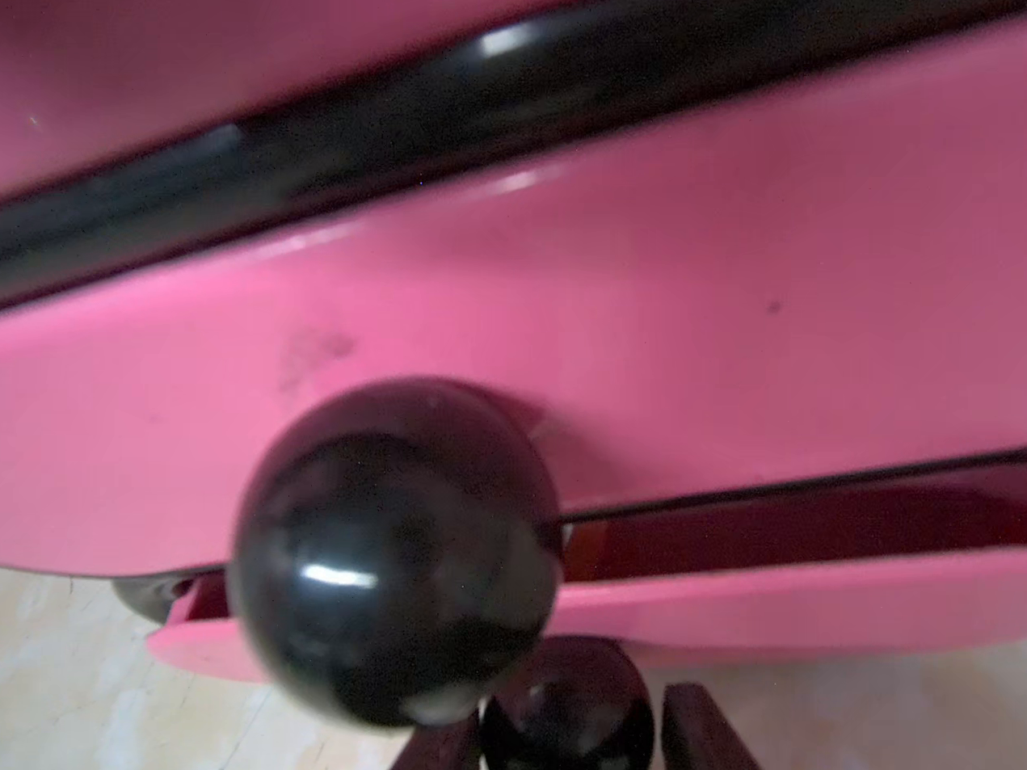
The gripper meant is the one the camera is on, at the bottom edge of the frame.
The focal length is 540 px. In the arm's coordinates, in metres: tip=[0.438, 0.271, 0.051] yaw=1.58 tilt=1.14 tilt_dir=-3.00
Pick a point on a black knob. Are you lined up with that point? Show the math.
Black knob: pixel (566, 737)
Where the gripper would land if lowered straight down: (565, 732)
Error right in the picture ≈ 0.003 m
Error up in the picture ≈ -0.002 m
Picture right, in the arm's axes = (cos(yaw), sin(yaw)) = (cos(1.58), sin(1.58)) = (-0.009, 1.000)
Picture up, in the arm's axes = (-sin(yaw), cos(yaw)) = (-1.000, -0.009)
Move = error right * picture right + error up * picture up = 0.003 * (-0.009, 1.000) + (-0.002) * (-1.000, -0.009) = (0.002, 0.003) m
New position = tip + move = (0.438, 0.271) + (0.002, 0.003) = (0.440, 0.274) m
Length of the move = sqrt(0.002^2 + 0.003^2) = 0.004 m
Lined up (within 0.02 m)? 0.004 < 0.02, so yes
